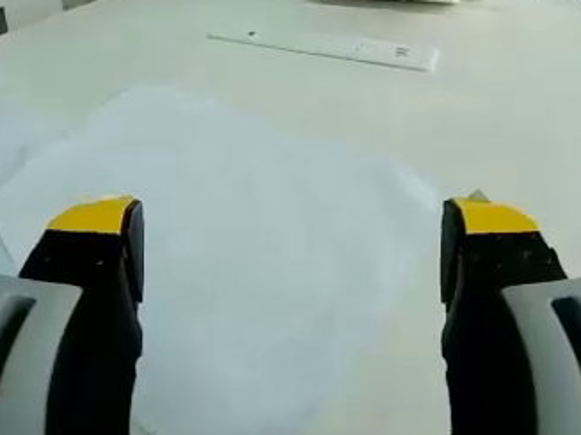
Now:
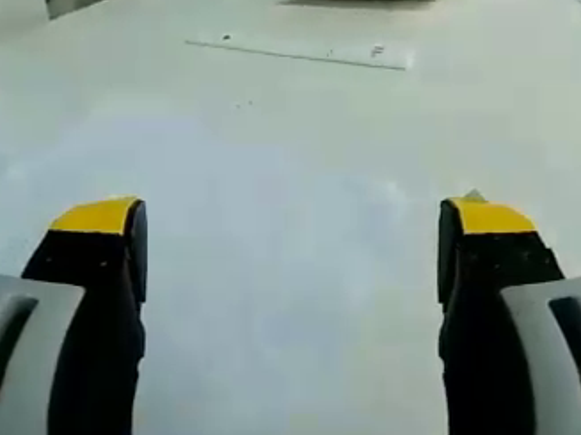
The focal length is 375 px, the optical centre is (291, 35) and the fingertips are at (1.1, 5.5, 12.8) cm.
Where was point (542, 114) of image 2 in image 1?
[556, 119]
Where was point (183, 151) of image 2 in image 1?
[208, 144]
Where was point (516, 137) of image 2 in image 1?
[530, 141]
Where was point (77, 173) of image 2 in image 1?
[96, 164]
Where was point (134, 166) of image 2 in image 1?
[150, 157]
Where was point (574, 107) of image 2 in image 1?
out of view
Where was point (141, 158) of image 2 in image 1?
[158, 150]
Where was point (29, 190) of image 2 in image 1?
[47, 181]
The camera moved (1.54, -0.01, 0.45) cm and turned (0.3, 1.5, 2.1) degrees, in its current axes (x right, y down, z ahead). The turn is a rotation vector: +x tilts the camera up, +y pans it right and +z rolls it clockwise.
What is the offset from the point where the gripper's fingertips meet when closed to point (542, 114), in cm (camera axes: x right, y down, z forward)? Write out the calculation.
Match in image 1: (556, 119)
Lens distortion: too large to triangulate
Estimated depth ≈ 24.6 cm
Right of the camera ≈ 20.1 cm
Down from the camera ≈ 6.3 cm
Offset = (right, down, depth) - fingertips = (20.1, 6.3, 24.6) - (1.1, 5.5, 12.8) = (19.0, 0.8, 11.8) cm
Between the fingers? no
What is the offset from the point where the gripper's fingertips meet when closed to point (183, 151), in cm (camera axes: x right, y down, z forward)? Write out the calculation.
Match in image 1: (208, 144)
Lens distortion: too large to triangulate
Estimated depth ≈ 25.4 cm
Right of the camera ≈ -7.8 cm
Down from the camera ≈ 8.4 cm
Offset = (right, down, depth) - fingertips = (-7.8, 8.4, 25.4) - (1.1, 5.5, 12.8) = (-8.9, 2.9, 12.6) cm
Between the fingers? no
